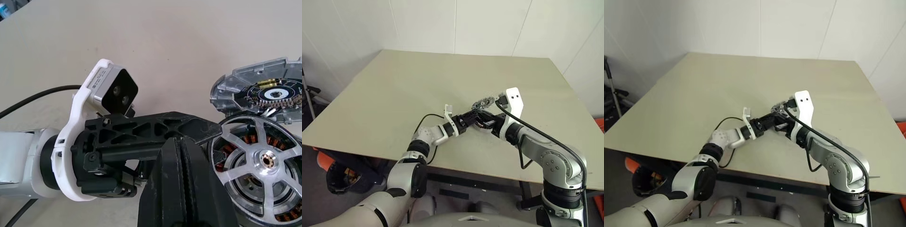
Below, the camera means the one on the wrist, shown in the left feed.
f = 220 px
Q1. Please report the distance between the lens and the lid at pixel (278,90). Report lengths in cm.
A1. Depth: 14.6 cm.

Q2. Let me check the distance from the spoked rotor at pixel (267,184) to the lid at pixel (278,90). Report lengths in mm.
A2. Approximately 69 mm.

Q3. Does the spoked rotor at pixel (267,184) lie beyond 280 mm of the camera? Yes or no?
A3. No.

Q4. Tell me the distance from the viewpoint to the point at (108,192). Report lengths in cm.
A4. I'd estimate 14.5 cm.

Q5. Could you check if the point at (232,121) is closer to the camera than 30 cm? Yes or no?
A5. Yes.

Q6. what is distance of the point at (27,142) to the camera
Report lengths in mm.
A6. Roughly 183 mm.

